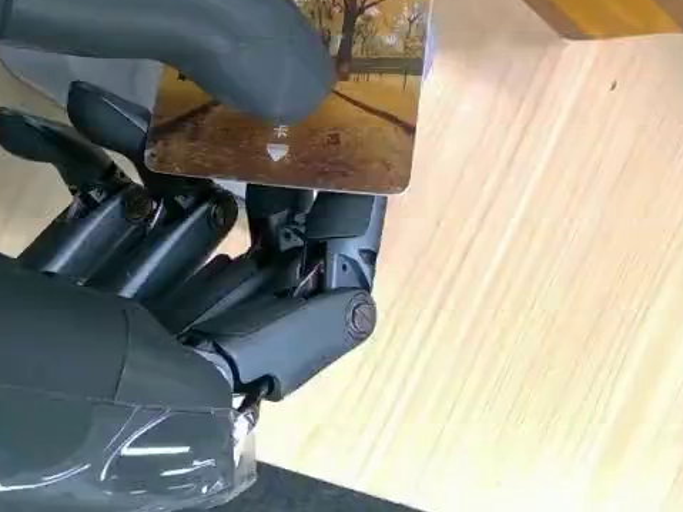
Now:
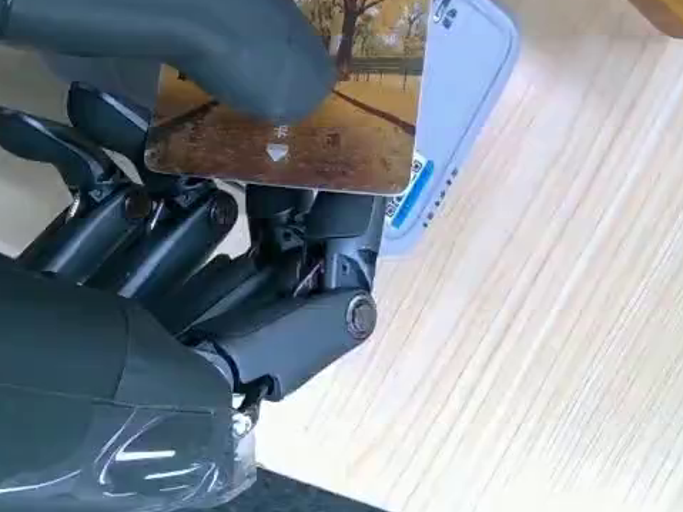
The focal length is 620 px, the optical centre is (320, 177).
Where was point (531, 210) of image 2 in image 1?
[454, 198]
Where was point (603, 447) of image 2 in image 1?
[533, 417]
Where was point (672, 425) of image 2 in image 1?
[592, 394]
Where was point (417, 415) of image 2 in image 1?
[360, 396]
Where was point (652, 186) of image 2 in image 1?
[559, 173]
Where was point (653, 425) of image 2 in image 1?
[576, 395]
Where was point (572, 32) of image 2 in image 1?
[480, 36]
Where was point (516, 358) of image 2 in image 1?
[449, 337]
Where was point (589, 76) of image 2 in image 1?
[498, 75]
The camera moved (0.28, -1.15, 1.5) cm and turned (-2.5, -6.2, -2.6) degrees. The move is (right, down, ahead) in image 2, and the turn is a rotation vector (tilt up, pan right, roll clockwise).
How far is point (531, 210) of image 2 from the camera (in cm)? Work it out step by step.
Same point in image 1: (454, 198)
Lens distortion: small
With the camera's turn undone = (454, 198) rotated by (2.5, 6.2, 2.6) degrees = (526, 179)
Shift in y = 179 − 210 = -31 px
Pixels from centre = 179 − 177 = 2 px
Depth = (focal length × move down − pixels from centre × move ahead) ÷ shift = (620 × (-1.15) − 2 × 1.5) ÷ (-31) = (-713 − 3) ÷ (-31) = -716 ÷ (-31) = 23.1 cm
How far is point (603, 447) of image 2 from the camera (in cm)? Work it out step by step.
Same point in image 1: (533, 417)
Lens distortion: small
With the camera's turn undone = (533, 417) rotated by (2.5, 6.2, 2.6) degrees = (596, 407)
Shift in y = 407 − 447 = -40 px
Pixels from centre = 407 − 177 = 230 px
Depth = (focal length × move down − pixels from centre × move ahead) ÷ shift = (620 × (-1.15) − 230 × 1.5) ÷ (-40) = (-713 − 345) ÷ (-40) = -1058 ÷ (-40) = 26.4 cm
